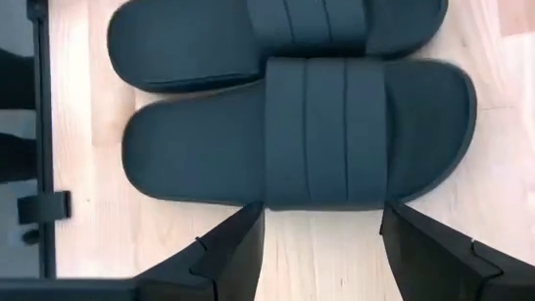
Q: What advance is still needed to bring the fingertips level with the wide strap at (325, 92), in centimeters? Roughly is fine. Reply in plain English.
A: Only counting the approach direction, the wide strap at (325, 92) is forward of the fingertip plane by 8 centimeters.
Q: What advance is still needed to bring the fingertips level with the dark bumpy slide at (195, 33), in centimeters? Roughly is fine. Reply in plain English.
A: Only counting the approach direction, the dark bumpy slide at (195, 33) is forward of the fingertip plane by 15 centimeters.
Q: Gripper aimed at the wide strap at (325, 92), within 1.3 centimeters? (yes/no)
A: no
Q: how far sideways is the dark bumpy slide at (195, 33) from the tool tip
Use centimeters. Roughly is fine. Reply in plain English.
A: The lateral move that lines the hand up with the dark bumpy slide at (195, 33) is 8 centimeters to the left.
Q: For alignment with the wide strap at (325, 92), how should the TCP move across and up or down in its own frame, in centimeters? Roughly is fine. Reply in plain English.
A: The sideways and vertical offset from the gripper's axis to the wide strap at (325, 92) is 1 centimeter to the right and 3 centimeters up.
